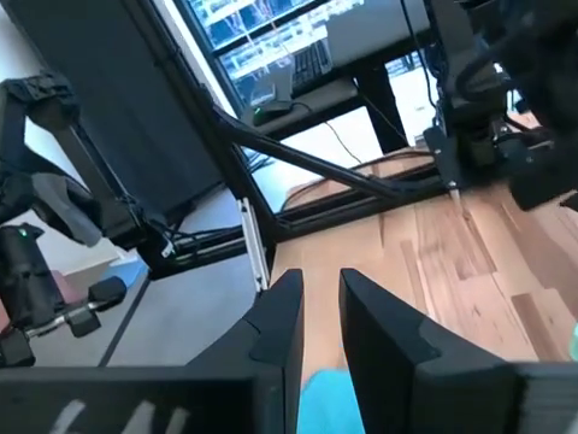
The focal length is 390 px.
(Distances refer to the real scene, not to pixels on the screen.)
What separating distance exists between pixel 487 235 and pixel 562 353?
18.5 centimetres

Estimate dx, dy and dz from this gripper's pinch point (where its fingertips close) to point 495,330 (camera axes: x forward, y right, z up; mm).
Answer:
(296, 205, -100)

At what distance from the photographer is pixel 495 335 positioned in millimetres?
402

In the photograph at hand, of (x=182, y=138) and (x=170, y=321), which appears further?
(x=182, y=138)

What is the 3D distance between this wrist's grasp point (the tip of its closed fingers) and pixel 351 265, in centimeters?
48.4

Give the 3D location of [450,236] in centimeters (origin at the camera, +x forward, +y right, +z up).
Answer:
(53.9, 22.4, -2.8)

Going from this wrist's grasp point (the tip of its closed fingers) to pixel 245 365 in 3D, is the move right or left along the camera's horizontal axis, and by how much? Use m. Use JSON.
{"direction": "left", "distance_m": 0.017}

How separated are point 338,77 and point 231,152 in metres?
0.620

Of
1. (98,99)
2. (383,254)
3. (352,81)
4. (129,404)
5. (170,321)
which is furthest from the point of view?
(98,99)

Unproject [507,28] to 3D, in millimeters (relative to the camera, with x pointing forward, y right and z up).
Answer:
(251, 141, 122)

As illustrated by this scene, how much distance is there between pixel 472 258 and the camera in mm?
495

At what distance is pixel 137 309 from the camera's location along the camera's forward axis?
7.983ft

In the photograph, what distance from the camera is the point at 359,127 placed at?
109.3 centimetres

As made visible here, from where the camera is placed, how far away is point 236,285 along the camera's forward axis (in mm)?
671

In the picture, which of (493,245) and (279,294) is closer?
(279,294)

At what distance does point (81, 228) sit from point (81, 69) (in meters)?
1.179

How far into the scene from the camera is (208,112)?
58.2 centimetres

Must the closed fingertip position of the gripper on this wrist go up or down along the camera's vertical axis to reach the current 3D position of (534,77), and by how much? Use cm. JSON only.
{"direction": "up", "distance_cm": 10.7}

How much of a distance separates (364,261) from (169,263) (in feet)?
1.333

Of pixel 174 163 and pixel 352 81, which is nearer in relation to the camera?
pixel 352 81

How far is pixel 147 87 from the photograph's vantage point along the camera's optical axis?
290.6 cm

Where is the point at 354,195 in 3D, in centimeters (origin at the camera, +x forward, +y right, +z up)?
(69.4, 11.6, 3.7)

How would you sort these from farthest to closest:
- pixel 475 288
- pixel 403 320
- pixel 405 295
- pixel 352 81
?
pixel 352 81 > pixel 405 295 > pixel 475 288 > pixel 403 320

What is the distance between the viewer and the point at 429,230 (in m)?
0.569

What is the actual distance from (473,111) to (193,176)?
2912 mm

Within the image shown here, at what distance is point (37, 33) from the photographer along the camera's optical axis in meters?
2.739

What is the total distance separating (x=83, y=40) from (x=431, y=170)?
2951 mm
